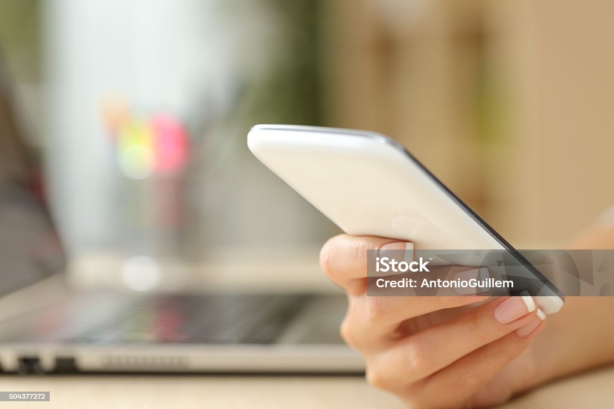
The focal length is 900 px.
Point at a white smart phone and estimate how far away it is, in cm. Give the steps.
Position in the image: (378, 191)
Endpoints: (252, 127), (562, 294)
Apparent size = sqrt((562 - 252)^2 + (294 - 127)^2) = 352 px
True size: about 13.5 cm
Depth = focal length * true size / apparent size = 900 * 13.5 / 352 = 34.5 cm
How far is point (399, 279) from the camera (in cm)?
37.6
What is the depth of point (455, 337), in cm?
38.0
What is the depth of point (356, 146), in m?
0.328
